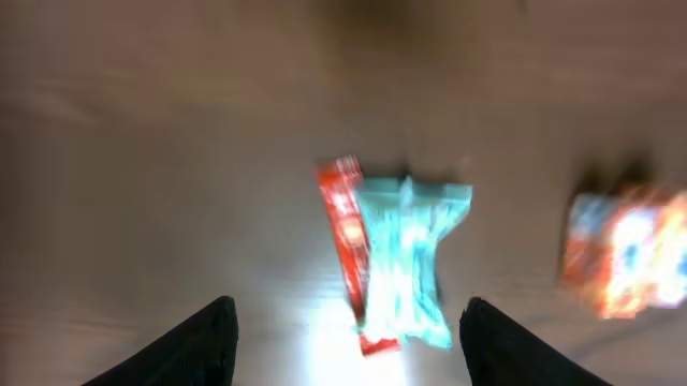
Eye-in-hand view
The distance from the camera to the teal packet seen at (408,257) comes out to 0.283 m.
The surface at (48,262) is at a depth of 0.298 m.
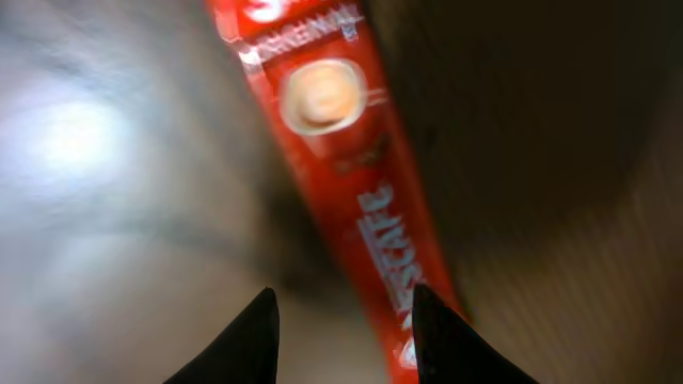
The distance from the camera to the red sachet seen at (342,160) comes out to 0.087 m.
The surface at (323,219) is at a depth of 0.094 m.
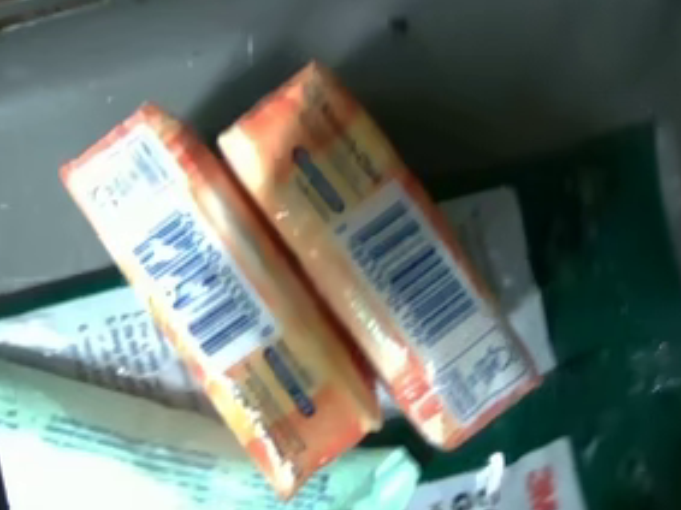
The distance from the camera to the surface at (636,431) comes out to 0.211 m.
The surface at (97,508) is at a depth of 0.187 m.
